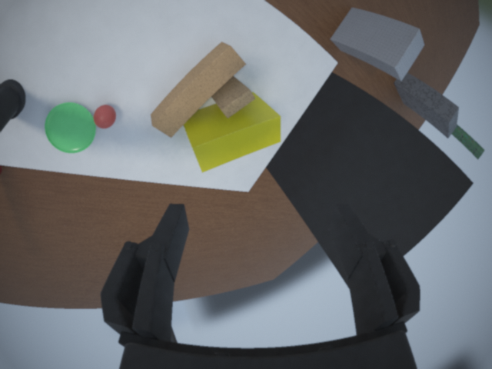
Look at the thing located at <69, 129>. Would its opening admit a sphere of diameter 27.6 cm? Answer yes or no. no
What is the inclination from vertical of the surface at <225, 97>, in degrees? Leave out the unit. 0
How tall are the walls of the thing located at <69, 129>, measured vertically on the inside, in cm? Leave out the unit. 0.8
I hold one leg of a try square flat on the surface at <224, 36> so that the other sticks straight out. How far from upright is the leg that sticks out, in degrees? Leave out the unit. 0
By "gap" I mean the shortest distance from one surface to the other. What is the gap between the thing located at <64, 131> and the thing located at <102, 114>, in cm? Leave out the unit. 0.9
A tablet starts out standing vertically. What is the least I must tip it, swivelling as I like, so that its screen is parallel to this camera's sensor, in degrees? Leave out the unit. 37
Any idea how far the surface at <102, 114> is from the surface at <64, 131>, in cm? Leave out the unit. 13.2
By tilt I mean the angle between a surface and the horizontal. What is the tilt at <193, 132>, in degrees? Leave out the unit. 90
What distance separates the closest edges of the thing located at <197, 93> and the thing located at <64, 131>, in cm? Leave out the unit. 13.5
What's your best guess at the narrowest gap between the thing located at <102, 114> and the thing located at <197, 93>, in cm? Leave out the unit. 8.1
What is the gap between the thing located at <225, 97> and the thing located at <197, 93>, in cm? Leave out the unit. 1.8
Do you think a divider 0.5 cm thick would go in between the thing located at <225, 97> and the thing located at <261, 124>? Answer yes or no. yes
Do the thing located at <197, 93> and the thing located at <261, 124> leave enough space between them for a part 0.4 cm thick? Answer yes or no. yes
